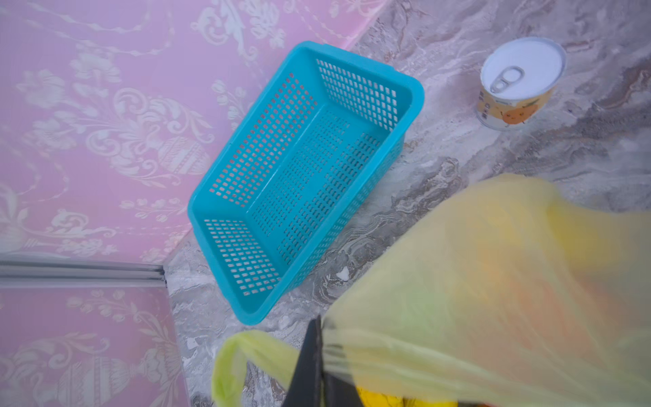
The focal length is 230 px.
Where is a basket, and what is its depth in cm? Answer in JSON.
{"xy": [310, 150], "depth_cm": 44.5}
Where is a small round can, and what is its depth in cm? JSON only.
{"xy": [523, 70], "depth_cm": 25.4}
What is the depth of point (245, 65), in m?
0.417
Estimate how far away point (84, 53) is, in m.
0.303
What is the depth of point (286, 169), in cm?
46.2
